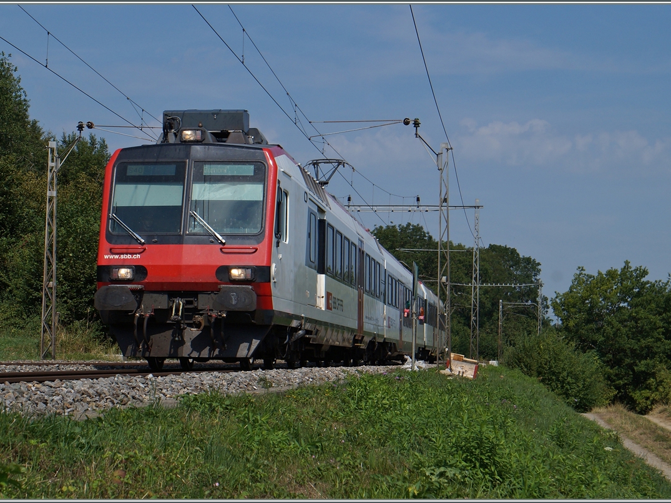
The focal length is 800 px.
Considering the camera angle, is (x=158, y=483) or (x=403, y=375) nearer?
(x=158, y=483)

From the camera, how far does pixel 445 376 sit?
61.4 feet

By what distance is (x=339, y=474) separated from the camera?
5.75 metres

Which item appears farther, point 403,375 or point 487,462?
point 403,375

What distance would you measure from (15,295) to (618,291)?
59.1 meters

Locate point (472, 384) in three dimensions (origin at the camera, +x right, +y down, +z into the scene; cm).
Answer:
(281, 273, 1651)

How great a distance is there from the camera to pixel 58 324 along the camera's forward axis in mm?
31359

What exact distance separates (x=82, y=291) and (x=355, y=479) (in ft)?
94.5

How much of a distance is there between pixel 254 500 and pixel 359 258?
48.7ft

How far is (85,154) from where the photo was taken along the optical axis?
61.5 metres

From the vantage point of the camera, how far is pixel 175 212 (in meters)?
11.9

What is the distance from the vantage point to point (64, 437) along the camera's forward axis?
5.35 meters

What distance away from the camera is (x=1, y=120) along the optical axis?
45110 mm

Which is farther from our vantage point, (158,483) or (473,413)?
(473,413)

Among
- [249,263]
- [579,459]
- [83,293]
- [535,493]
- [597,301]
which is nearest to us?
[535,493]

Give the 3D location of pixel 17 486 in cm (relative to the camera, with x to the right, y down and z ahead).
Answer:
(-176, 130, 440)

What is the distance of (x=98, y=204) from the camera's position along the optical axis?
4297 centimetres

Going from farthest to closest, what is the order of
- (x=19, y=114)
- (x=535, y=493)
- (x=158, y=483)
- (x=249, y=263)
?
(x=19, y=114)
(x=249, y=263)
(x=535, y=493)
(x=158, y=483)

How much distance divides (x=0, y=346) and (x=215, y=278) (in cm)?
1812

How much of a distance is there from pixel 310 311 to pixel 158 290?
3443 millimetres

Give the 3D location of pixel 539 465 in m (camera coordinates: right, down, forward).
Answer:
(1.60, 1.68, 6.32)

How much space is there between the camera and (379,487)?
18.0 feet

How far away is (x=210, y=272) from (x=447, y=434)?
533 cm
